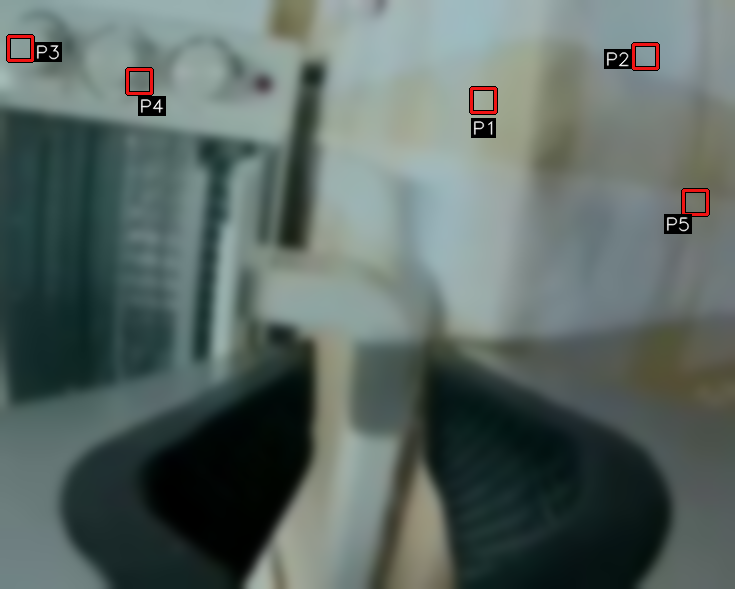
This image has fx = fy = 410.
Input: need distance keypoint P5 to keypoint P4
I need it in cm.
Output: 30.5 centimeters
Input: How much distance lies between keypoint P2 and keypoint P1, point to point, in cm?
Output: 4.4 centimeters
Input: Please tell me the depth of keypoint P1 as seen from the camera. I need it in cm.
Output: 9.6 centimeters
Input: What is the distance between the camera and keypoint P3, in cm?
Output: 19.4 centimeters
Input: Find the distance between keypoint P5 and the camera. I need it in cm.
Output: 10.0 centimeters
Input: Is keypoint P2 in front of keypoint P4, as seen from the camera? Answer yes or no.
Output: Yes
